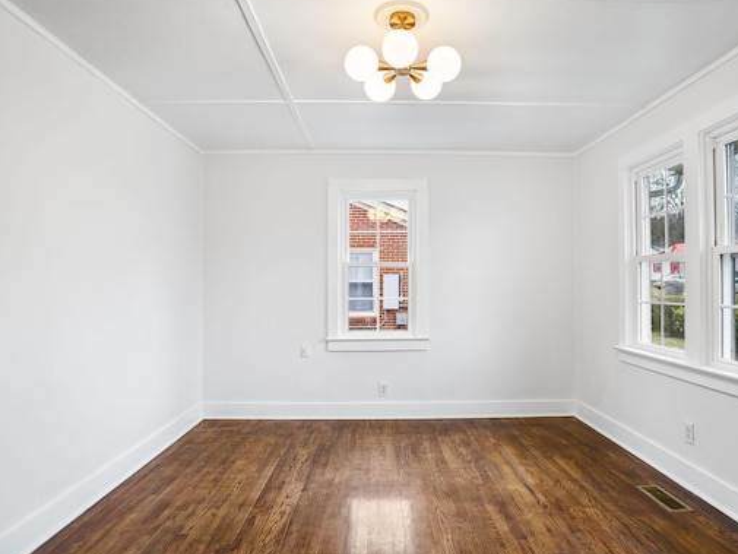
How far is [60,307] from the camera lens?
2.38 m

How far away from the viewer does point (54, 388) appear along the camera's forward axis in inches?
91.7

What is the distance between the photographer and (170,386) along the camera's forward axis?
3.59 metres

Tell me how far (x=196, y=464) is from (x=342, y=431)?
1.17 meters

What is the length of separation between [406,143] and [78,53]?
2.40 m

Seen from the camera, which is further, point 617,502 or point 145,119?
point 145,119

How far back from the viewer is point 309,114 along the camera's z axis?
3.34 m

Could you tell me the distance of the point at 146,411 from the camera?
3223 millimetres

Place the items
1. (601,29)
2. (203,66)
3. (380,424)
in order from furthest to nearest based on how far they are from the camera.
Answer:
(380,424) → (203,66) → (601,29)

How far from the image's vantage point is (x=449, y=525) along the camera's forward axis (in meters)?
2.25

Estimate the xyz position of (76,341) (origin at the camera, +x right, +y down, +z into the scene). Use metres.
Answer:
(-1.61, 0.36, 2.50)

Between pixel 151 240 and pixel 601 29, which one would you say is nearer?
pixel 601 29

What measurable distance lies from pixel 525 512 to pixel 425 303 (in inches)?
82.4

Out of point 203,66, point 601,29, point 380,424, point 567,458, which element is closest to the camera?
point 601,29

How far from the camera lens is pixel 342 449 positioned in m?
3.35

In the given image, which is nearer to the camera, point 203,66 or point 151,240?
point 203,66

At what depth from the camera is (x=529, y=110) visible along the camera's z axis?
3191mm

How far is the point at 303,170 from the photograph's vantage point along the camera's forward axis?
13.9 feet

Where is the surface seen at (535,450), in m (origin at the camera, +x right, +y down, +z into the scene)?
(1.26, 1.31, 3.25)

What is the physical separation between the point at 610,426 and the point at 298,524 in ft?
8.64

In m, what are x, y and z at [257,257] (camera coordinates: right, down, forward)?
(-1.03, -0.17, 4.20)

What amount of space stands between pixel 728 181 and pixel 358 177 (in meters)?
2.79

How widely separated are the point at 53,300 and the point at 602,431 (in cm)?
398
